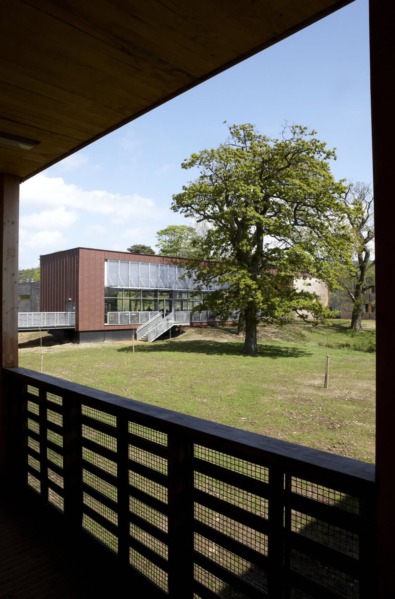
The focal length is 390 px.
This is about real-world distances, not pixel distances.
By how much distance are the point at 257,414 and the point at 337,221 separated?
414 inches

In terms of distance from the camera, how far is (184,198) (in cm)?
1579

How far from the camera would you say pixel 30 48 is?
152cm

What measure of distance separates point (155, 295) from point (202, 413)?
14987 mm

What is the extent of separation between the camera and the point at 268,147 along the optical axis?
1532 cm

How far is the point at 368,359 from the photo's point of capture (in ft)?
47.6

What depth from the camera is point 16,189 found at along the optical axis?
2.91 m

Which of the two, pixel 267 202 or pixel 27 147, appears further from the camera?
pixel 267 202

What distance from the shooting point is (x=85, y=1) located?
1.26m

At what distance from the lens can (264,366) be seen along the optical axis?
41.3ft

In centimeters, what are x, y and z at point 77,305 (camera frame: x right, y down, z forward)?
(-582, 29, 1862)

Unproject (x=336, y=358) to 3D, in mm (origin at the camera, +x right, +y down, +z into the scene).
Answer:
(5276, 2242, 14570)

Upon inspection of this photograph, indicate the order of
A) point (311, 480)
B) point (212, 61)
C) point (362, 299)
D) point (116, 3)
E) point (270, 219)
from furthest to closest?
point (362, 299)
point (270, 219)
point (212, 61)
point (116, 3)
point (311, 480)

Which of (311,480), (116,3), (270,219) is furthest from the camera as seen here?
(270,219)

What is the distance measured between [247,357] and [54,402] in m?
12.8

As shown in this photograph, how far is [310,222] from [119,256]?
978 centimetres

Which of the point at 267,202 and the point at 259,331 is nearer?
the point at 267,202

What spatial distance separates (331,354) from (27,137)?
15319 mm

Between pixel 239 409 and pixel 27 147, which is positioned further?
pixel 239 409

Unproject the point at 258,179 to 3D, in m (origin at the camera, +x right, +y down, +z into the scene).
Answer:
(2.42, -4.77, 15.26)

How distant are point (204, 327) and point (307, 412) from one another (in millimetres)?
15918

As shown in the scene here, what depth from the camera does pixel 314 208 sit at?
48.9ft

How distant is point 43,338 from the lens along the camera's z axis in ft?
65.9
